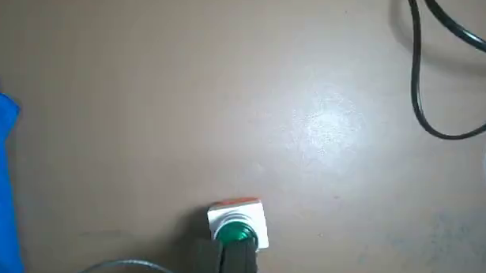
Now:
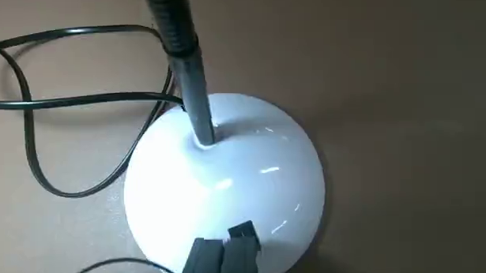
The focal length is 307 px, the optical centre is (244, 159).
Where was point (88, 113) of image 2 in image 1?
[470, 61]
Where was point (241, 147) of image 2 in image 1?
out of view
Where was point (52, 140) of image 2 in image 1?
[433, 80]
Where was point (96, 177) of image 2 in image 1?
[466, 125]
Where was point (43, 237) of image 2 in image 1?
[412, 167]
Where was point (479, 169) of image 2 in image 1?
out of view
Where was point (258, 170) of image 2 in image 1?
out of view
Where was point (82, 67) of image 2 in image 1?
[473, 10]
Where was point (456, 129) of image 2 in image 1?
out of view
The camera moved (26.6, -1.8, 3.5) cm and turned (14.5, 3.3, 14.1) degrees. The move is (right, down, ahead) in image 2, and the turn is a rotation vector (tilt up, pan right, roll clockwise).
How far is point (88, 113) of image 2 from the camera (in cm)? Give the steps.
In image 1: (470, 61)
Lens distortion: small
Without the rotation = (470, 61) rotated by (-14.5, -3.3, -14.1) degrees = (413, 99)
Shift in x = 413 - 88 = 325 px
Pixels from centre = 413 - 244 = 169 px
Depth = (focal length * move right - pixels from centre * move ahead) / shift = (307 * 26.6 - 169 * 3.5) / 325 = (8166.2 - 591.5) / 325 = 7574.7 / 325 = 23.3 cm
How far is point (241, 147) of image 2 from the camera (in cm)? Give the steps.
In image 1: out of view, so can't triangulate
Estimated depth ~ 21.1 cm
